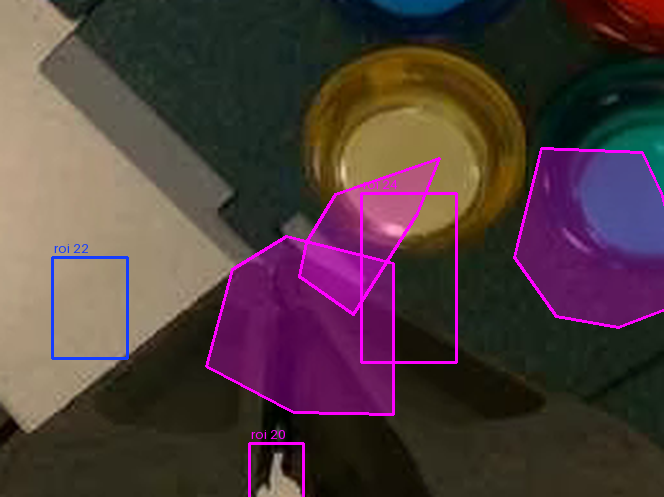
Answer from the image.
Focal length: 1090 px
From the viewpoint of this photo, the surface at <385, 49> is 16.1 cm away.
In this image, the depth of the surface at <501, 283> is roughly 17.9 cm.
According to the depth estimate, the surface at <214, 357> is 10.4 cm from the camera.
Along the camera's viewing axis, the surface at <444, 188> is 16.3 cm out.
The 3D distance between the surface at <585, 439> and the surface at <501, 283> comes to 9.0 cm.
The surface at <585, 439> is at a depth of 8.9 cm.
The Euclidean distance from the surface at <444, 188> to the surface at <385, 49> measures 2.2 cm.
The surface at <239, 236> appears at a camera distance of 18.2 cm.
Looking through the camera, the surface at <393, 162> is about 16.2 cm away.
